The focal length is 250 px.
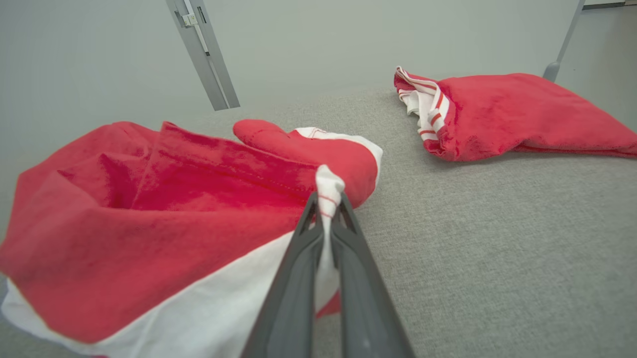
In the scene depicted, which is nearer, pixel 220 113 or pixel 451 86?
pixel 451 86

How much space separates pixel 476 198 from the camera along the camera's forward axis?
0.191 m

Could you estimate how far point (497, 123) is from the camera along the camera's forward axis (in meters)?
0.224

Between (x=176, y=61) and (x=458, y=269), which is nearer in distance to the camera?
(x=458, y=269)

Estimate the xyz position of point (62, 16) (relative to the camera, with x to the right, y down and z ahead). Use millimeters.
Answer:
(-603, -383, 538)

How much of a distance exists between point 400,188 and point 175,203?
0.165 metres

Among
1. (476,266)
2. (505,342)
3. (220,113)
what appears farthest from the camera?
(220,113)

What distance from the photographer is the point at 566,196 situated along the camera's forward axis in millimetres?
182

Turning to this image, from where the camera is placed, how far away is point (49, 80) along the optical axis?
62.2cm

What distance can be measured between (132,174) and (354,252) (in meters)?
0.151

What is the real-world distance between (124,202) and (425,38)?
2.424ft

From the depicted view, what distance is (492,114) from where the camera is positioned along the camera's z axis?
0.232 meters

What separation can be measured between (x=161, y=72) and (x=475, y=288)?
0.789 m

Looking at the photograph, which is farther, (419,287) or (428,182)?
(428,182)

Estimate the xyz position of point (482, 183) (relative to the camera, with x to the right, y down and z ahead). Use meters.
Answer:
(0.137, 0.005, 0.201)

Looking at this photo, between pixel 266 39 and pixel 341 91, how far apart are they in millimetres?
342

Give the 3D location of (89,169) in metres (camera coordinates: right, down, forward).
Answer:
(-0.142, -0.005, 0.149)

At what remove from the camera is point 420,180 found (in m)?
0.212

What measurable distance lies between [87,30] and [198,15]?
277 millimetres

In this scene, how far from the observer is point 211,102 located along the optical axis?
704 mm

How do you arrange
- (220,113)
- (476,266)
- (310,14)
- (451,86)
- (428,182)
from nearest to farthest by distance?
1. (476,266)
2. (428,182)
3. (451,86)
4. (220,113)
5. (310,14)

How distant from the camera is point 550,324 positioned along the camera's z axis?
0.415 feet

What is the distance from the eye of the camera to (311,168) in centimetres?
12.4
